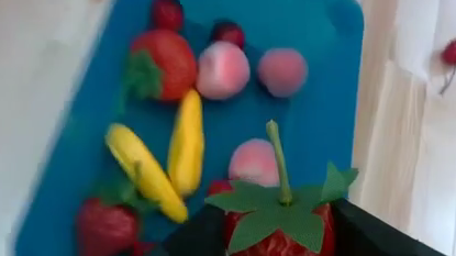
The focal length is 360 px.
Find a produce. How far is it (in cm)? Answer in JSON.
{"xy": [187, 147], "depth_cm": 19.7}
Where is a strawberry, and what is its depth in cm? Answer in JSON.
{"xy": [163, 67], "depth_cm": 18.8}
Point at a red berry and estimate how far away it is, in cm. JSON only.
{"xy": [229, 33], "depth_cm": 22.2}
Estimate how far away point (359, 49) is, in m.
0.20
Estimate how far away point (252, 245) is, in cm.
9.1
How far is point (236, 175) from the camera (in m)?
0.20
